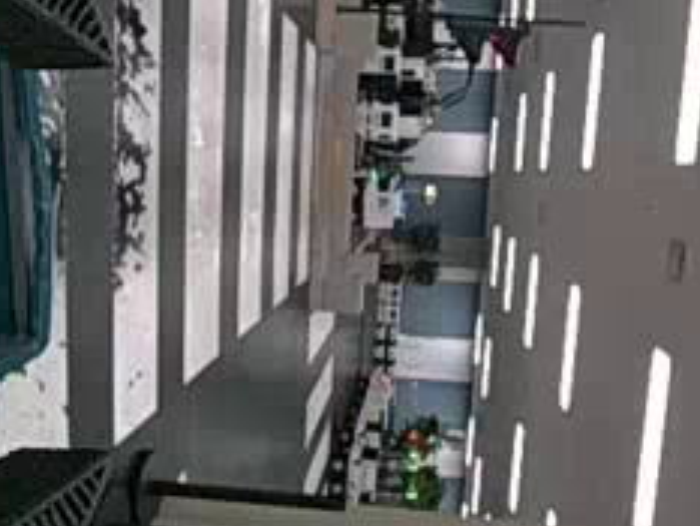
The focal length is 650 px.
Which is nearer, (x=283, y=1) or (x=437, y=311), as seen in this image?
(x=283, y=1)

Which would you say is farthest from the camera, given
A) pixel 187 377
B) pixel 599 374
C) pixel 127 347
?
pixel 599 374

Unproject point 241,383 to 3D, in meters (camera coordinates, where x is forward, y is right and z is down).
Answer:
(4.372, -0.722, 0.803)

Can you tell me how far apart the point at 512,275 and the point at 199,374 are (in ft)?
25.354

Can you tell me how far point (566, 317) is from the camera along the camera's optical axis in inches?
260.65

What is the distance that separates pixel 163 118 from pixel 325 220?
4.237m

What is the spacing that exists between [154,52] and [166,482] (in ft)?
6.004

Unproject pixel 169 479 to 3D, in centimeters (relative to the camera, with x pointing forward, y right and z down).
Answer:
(289.2, -79.7, 95.8)

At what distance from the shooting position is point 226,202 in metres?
3.754

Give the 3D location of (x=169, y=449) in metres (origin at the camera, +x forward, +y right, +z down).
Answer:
(3.139, -0.865, 0.895)

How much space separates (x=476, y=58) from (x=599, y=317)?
273.1 centimetres

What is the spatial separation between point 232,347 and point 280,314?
1.353m

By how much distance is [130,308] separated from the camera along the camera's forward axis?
2.616m

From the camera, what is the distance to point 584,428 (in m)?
5.684

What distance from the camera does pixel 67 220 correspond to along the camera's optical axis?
2.111 m

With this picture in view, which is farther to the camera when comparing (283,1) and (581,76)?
(581,76)

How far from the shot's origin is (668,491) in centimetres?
381.9

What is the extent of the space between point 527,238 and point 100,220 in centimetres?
787.1

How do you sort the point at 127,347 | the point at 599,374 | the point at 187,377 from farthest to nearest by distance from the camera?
the point at 599,374, the point at 187,377, the point at 127,347

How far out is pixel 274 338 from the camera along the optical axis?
5237 millimetres

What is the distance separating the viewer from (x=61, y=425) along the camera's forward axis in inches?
84.83

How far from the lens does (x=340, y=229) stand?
7.554 metres

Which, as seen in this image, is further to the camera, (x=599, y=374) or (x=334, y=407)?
(x=334, y=407)
